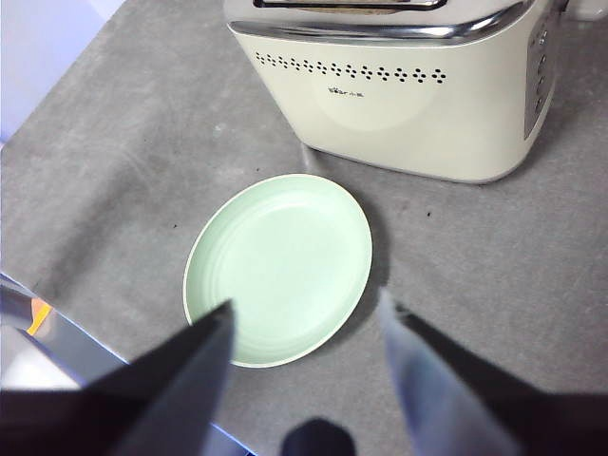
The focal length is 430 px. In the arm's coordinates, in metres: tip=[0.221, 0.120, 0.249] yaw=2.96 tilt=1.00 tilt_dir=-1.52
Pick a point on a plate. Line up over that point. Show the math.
Plate: pixel (283, 251)
Spot straight below the gripper: (413, 430)
Gap right in the image ~ -0.107 m
Gap up in the image ~ 0.168 m
Image right, in the arm's axes = (cos(yaw), sin(yaw)) = (cos(2.96), sin(2.96)) = (-0.984, 0.181)
Image up, in the arm's axes = (-sin(yaw), cos(yaw)) = (-0.181, -0.984)
Move = gap right * image right + gap up * image up = -0.107 * (-0.984, 0.181) + 0.168 * (-0.181, -0.984) = (0.075, -0.185) m
New position = tip + move = (0.221, 0.120) + (0.075, -0.185) = (0.296, -0.065) m
Distance to move = sqrt(0.075**2 + (-0.185)**2) = 0.200 m
Lined up before the move (within 0.02 m)? 0.200 >= 0.02, so no
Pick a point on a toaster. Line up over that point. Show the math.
Toaster: pixel (427, 87)
Spot straight below the gripper: (413, 430)
Gap right in the image ~ 0.054 m
Gap up in the image ~ 0.194 m
Image right, in the arm's axes = (cos(yaw), sin(yaw)) = (cos(2.96), sin(2.96)) = (-0.984, 0.181)
Image up, in the arm's axes = (-sin(yaw), cos(yaw)) = (-0.181, -0.984)
Move = gap right * image right + gap up * image up = 0.054 * (-0.984, 0.181) + 0.194 * (-0.181, -0.984) = (-0.088, -0.181) m
New position = tip + move = (0.221, 0.120) + (-0.088, -0.181) = (0.133, -0.061) m
Distance to move = sqrt((-0.088)**2 + (-0.181)**2) = 0.201 m
Lined up before the move (within 0.02 m)? 0.201 >= 0.02, so no
